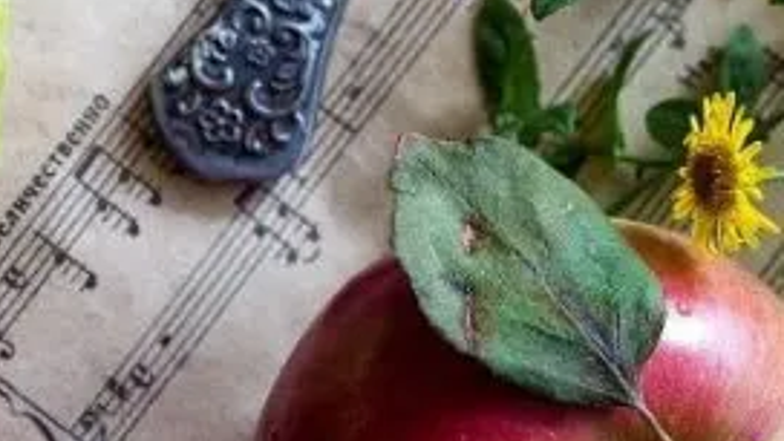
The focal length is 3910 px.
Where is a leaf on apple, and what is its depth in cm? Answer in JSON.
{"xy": [523, 272], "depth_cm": 47.3}
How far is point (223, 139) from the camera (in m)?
0.52
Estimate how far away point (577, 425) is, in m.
0.47
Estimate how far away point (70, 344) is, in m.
0.53
